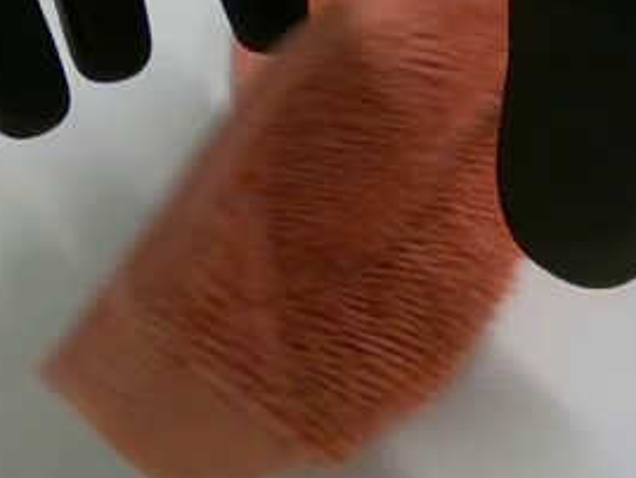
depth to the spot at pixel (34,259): 21 cm.
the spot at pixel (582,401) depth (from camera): 15 cm.
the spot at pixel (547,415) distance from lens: 15 cm.
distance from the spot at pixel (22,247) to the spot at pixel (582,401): 13 cm.
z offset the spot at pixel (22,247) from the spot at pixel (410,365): 6 cm.
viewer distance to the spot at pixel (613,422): 14 cm.
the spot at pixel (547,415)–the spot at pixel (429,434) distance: 2 cm.
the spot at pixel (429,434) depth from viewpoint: 15 cm.
